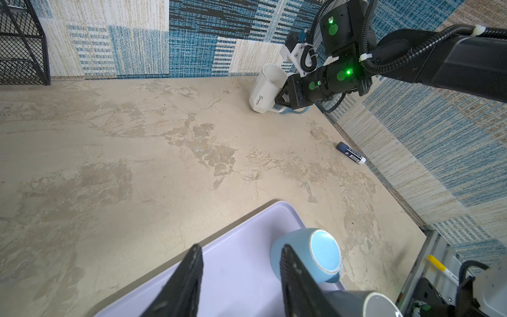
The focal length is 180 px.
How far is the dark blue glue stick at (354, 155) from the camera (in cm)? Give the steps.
True size ≈ 10.4 cm
Edge pixels: (337, 144), (364, 162)
Size in the image = √((364 − 337)² + (162 − 144)²) = 32 px
Depth = focal length × true size ÷ size in the image = 180 × 10.4 ÷ 32 = 58.5 cm
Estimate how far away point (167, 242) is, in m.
0.29
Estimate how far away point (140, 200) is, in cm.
31.4
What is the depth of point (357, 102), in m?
0.65
